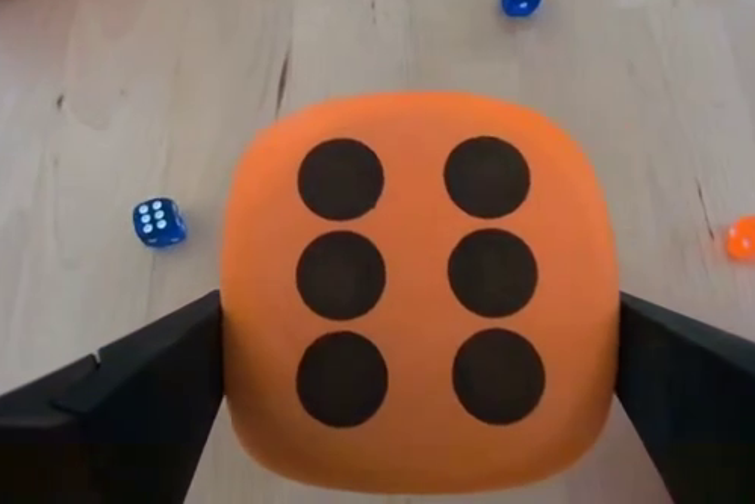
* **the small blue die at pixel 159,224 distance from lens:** 17 centimeters
